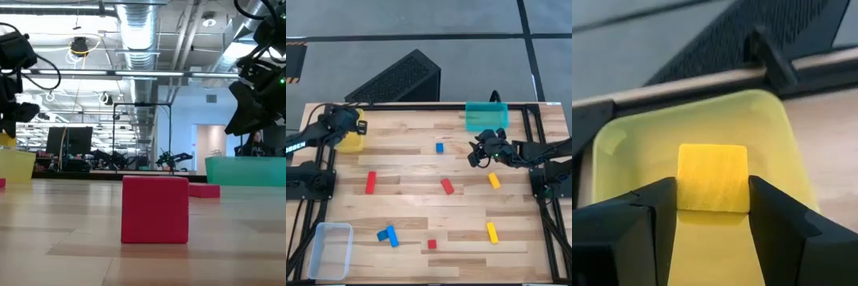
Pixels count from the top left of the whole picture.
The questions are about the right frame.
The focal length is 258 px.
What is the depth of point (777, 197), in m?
0.08
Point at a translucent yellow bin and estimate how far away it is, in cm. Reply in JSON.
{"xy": [628, 139], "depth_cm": 19.6}
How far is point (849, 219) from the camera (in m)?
0.19
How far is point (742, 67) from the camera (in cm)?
24.9
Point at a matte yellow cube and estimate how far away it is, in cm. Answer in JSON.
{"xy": [713, 178], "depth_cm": 10.6}
